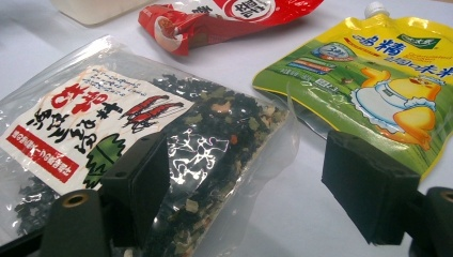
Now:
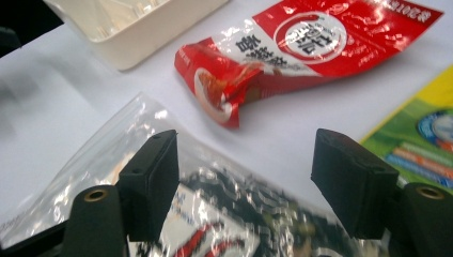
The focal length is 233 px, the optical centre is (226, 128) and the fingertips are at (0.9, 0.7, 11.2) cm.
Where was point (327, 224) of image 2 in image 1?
[244, 96]
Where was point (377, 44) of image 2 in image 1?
[293, 9]
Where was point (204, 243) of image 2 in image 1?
[153, 105]
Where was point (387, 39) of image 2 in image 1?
[299, 6]
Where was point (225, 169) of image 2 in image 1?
[175, 74]
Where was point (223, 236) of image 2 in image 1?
[168, 102]
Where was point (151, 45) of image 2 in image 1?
[117, 7]
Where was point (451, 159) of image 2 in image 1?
[326, 62]
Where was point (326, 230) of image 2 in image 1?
[242, 99]
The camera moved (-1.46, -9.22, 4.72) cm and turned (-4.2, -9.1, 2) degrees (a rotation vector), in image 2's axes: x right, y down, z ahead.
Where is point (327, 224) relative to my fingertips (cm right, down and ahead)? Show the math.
In image 1: (244, 96)
Lens distortion: small
Corrected for the turn = (244, 96) rotated by (4.2, 9.1, -2) degrees = (281, 76)
Shift in y = 76 - 224 = -148 px
Pixels from centre = 76 - 128 = -52 px
Depth = (focal length * move down - pixels from centre * move ahead) / shift = (233 * (-9.22) - (-52) * 4.72) / (-148) = (-2148.26 - (-245.44)) / (-148) = -1902.82 / (-148) = 12.9 cm
Right of the camera = (x - centre x) * depth / focal length = (327 - 226) * 12.9 / 233 = 5.6 cm
Down from the camera = (y - centre y) * depth / focal length = (224 - 128) * 12.9 / 233 = 5.3 cm
Offset = (right, down, depth) - fingertips = (5.6, 5.3, 12.9) - (0.9, 0.7, 11.2) = (4.7, 4.6, 1.7) cm
Between the fingers? no
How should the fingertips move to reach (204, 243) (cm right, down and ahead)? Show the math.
In image 1: (153, 105)
Lens distortion: small
Corrected for the turn = (153, 105) rotated by (4.2, 9.1, -2) degrees = (191, 91)
Shift in y = 91 - 243 = -152 px
Pixels from centre = 91 - 128 = -37 px
Depth = (focal length * move down - pixels from centre * move ahead) / shift = (233 * (-9.22) - (-37) * 4.72) / (-152) = (-2148.26 - (-174.64)) / (-152) = -1973.62 / (-152) = 13.0 cm
Right of the camera = (x - centre x) * depth / focal length = (204 - 226) * 13.0 / 233 = -1.2 cm
Down from the camera = (y - centre y) * depth / focal length = (243 - 128) * 13.0 / 233 = 6.4 cm
Offset = (right, down, depth) - fingertips = (-1.2, 6.4, 13.0) - (0.9, 0.7, 11.2) = (-2.1, 5.7, 1.8) cm
Between the fingers? no
